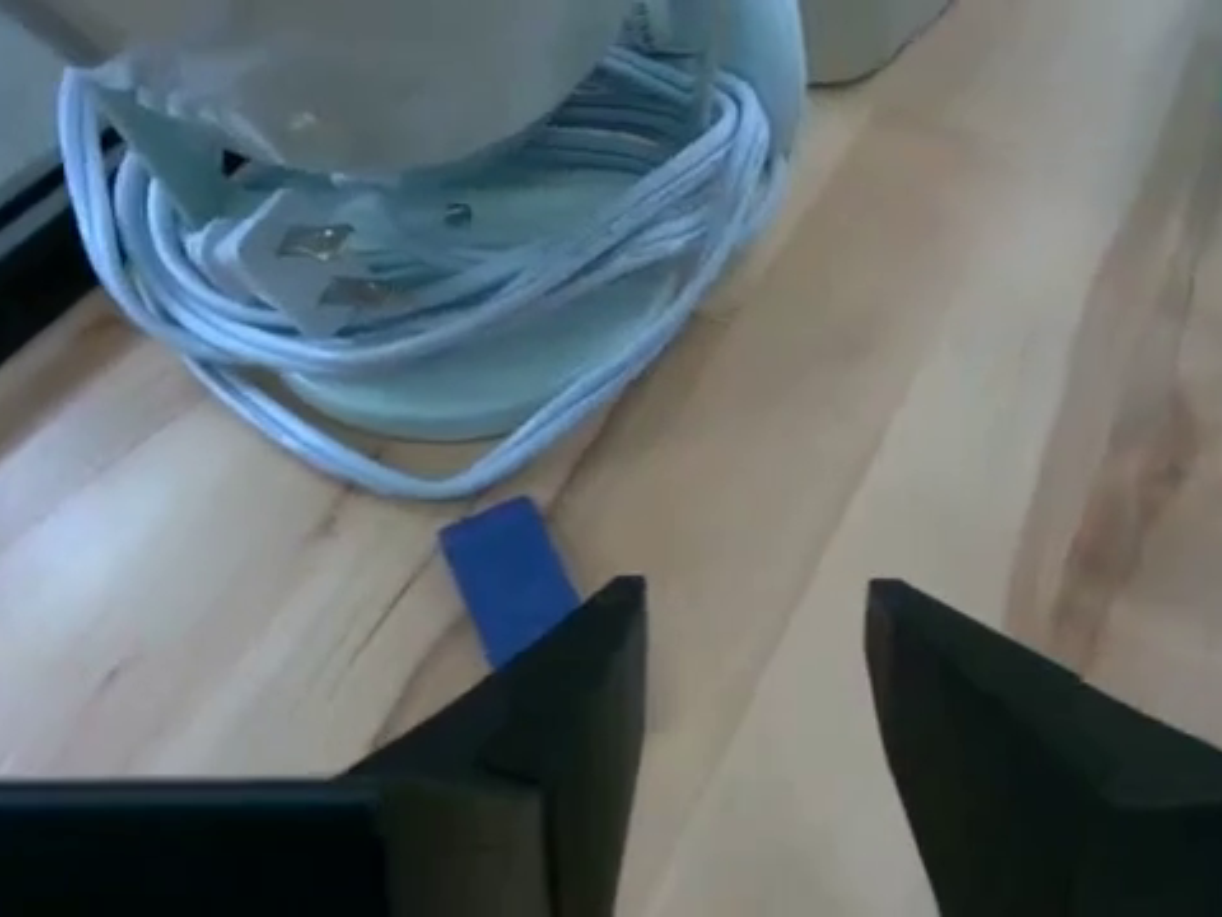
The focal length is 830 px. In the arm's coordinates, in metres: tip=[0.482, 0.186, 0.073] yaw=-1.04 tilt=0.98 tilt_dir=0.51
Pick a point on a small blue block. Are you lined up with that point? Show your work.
Small blue block: at (510, 574)
Where the gripper would land if it went straight down: (731, 723)
Offset right in the image ≈ -0.042 m
Offset up in the image ≈ 0.028 m
Image right, in the arm's axes = (cos(yaw), sin(yaw)) = (cos(-1.04), sin(-1.04)) = (0.506, -0.862)
Image up, in the arm's axes = (-sin(yaw), cos(yaw)) = (0.862, 0.506)
Move = offset right × image right + offset up × image up = -0.042 × (0.506, -0.862) + 0.028 × (0.862, 0.506) = (0.003, 0.050) m
New position = tip + move = (0.482, 0.186) + (0.003, 0.050) = (0.485, 0.236) m
Distance to move = √(0.003² + 0.050²) = 0.050 m
Lined up (within 0.02 m)? 0.050 ≥ 0.02, so no
